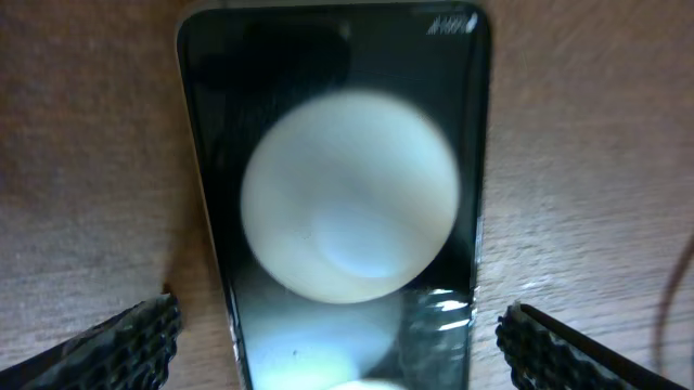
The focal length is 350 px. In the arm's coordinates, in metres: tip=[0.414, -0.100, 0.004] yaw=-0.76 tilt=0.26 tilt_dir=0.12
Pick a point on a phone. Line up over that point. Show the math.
Phone: at (273, 54)
Spot straight below the gripper: (340, 303)
Gap right in the image ≈ -0.016 m
Gap up in the image ≈ 0.068 m
Image right, in the arm's axes = (cos(yaw), sin(yaw)) = (cos(-0.76), sin(-0.76)) = (0.725, -0.689)
Image up, in the arm's axes = (-sin(yaw), cos(yaw)) = (0.689, 0.725)
Move = gap right × image right + gap up × image up = -0.016 × (0.725, -0.689) + 0.068 × (0.689, 0.725) = (0.035, 0.060) m
Goal = tip + move = (0.414, -0.100) + (0.035, 0.060) = (0.449, -0.040) m
Length of the move = √(0.035² + 0.060²) = 0.069 m
Lined up before the move (within 0.02 m)? 0.069 ≥ 0.02, so no
